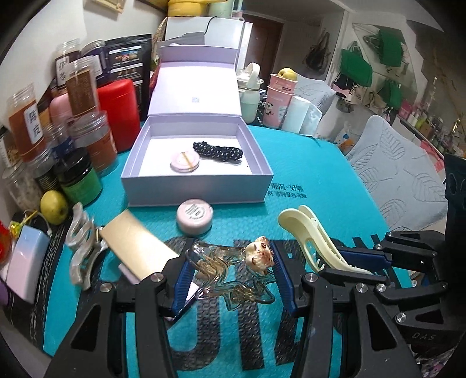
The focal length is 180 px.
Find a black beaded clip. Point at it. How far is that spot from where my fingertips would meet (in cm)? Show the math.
Where the fingertips would meet: pixel (231, 243), depth ≈ 13.1 cm
Black beaded clip: pixel (218, 151), depth ≈ 34.1 cm
Ahead = object depth − fingertip depth = 34.1 − 13.1 = 21.0 cm
Right of the fingertips ≈ -2.5 cm
Down from the fingertips ≈ -12.3 cm
Total distance = √(ahead² + right² + down²) = √(21.0² + (-2.5)² + (-12.3)²) = 24.5 cm
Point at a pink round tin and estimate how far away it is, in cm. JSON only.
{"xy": [194, 217], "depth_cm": 22.7}
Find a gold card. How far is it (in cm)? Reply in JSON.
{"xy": [137, 250], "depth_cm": 15.1}
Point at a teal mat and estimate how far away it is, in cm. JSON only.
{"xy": [314, 174], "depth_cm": 38.0}
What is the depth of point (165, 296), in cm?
6.7
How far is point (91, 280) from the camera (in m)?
0.153
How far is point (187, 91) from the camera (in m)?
0.379
